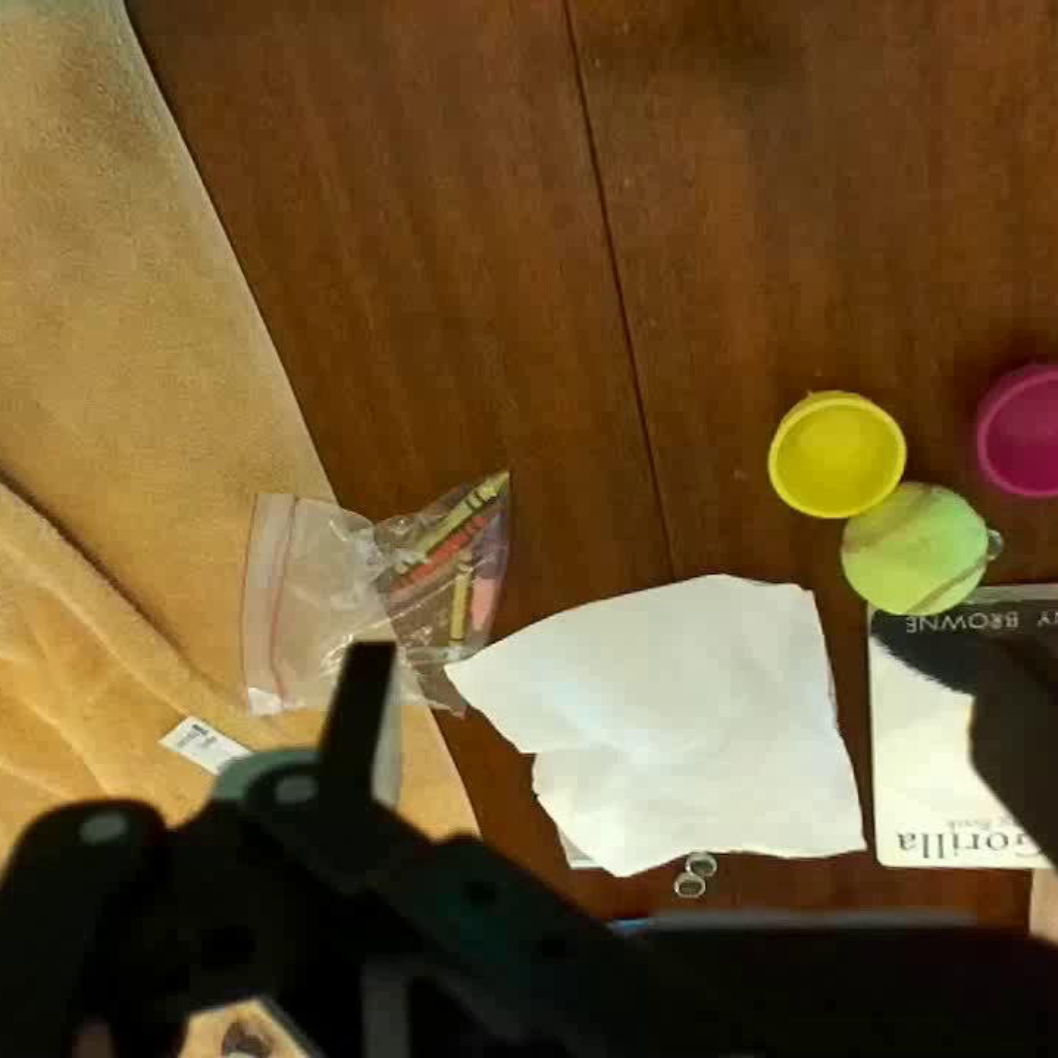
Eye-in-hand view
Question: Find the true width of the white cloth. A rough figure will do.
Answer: About 17 centimetres.

